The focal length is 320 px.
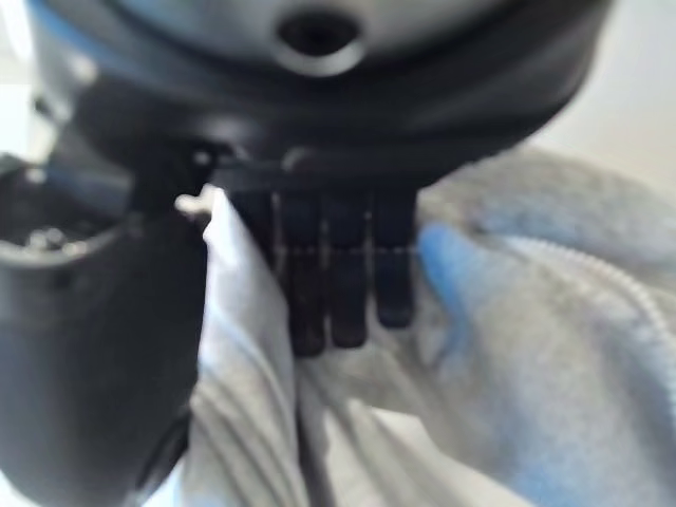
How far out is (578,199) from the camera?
12.1 centimetres

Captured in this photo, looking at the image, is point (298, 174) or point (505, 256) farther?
point (505, 256)

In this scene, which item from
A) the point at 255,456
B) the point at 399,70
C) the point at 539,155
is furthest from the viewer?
the point at 539,155

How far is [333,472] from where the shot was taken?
0.10 m

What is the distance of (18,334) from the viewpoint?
0.05m

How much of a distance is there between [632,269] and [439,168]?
95mm

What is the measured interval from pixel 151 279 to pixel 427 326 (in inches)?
4.00

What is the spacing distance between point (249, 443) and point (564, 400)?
10.4 centimetres

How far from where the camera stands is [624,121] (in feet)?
0.63

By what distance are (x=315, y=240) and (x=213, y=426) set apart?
2.61 inches

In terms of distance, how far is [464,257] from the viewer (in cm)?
12.6

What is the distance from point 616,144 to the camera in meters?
0.19

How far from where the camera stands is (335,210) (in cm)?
11.0

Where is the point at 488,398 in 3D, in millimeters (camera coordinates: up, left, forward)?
(-49, -55, 117)

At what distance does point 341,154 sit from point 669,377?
11.8 cm

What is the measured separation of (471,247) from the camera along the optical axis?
12.5cm

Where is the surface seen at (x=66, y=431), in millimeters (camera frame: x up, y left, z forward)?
(-34, 54, 63)

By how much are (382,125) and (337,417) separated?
0.10 metres

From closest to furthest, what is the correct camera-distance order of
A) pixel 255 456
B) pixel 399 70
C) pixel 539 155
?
pixel 399 70
pixel 255 456
pixel 539 155

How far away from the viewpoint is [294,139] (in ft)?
0.19

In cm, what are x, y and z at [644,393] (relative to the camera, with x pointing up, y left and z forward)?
(-4.2, -9.9, 10.2)

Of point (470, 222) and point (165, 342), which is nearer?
point (165, 342)

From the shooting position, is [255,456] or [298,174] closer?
[298,174]
